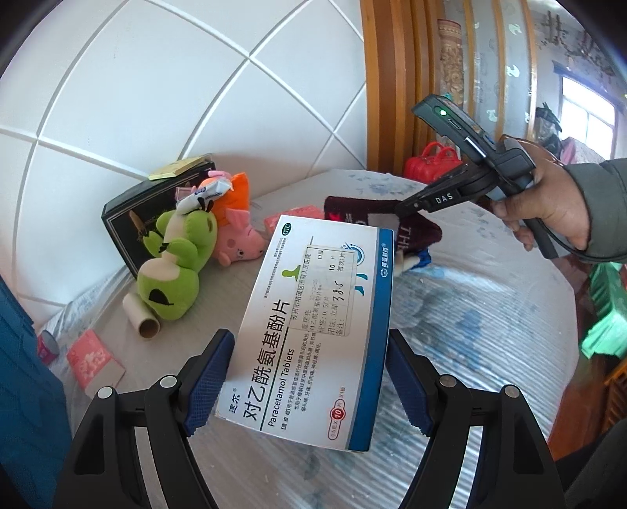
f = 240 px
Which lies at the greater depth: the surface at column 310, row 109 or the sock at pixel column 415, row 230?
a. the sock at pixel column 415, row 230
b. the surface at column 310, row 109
b.
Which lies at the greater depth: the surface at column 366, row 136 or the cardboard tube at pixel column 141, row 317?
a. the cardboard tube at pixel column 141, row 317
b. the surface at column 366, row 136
b.
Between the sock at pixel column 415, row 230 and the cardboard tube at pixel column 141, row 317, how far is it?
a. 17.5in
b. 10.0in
a.
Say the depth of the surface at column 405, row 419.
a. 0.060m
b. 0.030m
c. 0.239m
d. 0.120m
c.
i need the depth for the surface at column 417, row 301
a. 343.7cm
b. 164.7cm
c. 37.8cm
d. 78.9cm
c.
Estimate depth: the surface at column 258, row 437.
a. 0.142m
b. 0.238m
b.
